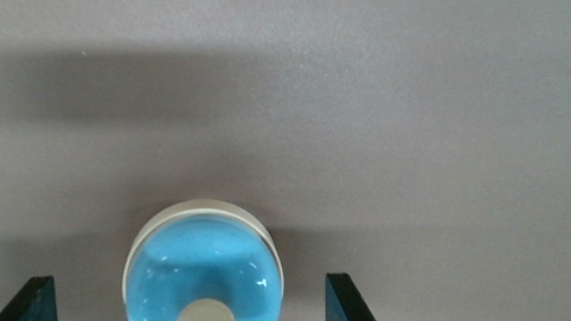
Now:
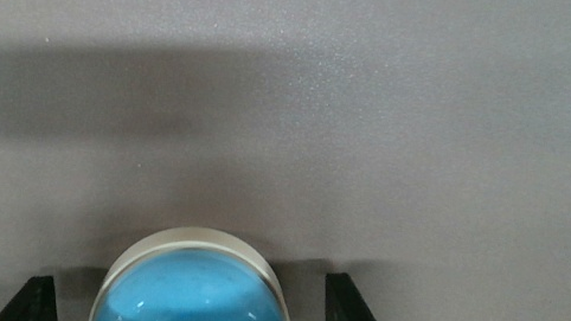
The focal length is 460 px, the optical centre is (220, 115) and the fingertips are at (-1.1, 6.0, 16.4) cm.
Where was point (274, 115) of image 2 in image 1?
[265, 108]
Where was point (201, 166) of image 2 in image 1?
[208, 150]
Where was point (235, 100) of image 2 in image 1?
[234, 96]
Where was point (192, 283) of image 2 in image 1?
[205, 239]
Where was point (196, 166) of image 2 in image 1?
[204, 150]
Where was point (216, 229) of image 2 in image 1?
[223, 200]
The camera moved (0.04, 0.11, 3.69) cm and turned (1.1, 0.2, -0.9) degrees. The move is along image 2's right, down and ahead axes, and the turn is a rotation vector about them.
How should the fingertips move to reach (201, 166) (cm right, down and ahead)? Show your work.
Same point in image 1: (208, 150)
Lens distortion: small
Without the rotation = (208, 150) rotated by (-1.1, -0.2, 0.9) degrees = (206, 159)
Disparity in y = 159 − 166 = -7 px, too small to triangulate
Depth by eye ≈ 15.0 cm
Right of the camera = (x − centre x) × depth / focal length = (201 − 220) × 15.0 / 460 = -0.6 cm
Down from the camera = (y − centre y) × depth / focal length = (166 − 115) × 15.0 / 460 = 1.7 cm
Offset = (right, down, depth) − fingertips = (-0.6, 1.7, 15.0) − (-1.1, 6.0, 16.4) = (0.5, -4.3, -1.4) cm
Between the fingers? no
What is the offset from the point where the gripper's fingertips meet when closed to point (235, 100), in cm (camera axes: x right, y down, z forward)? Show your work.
Same point in image 1: (234, 96)
Lens distortion: small
Without the rotation = (234, 96) rotated by (-1.1, -0.2, 0.9) degrees = (233, 105)
Disparity in y = 105 − 100 = 5 px, too small to triangulate
Depth by eye ≈ 14.9 cm
Right of the camera = (x − centre x) × depth / focal length = (235 − 220) × 14.9 / 460 = 0.5 cm
Down from the camera = (y − centre y) × depth / focal length = (100 − 115) × 14.9 / 460 = -0.5 cm
Offset = (right, down, depth) − fingertips = (0.5, -0.5, 14.9) − (-1.1, 6.0, 16.4) = (1.6, -6.5, -1.5) cm
Between the fingers? no
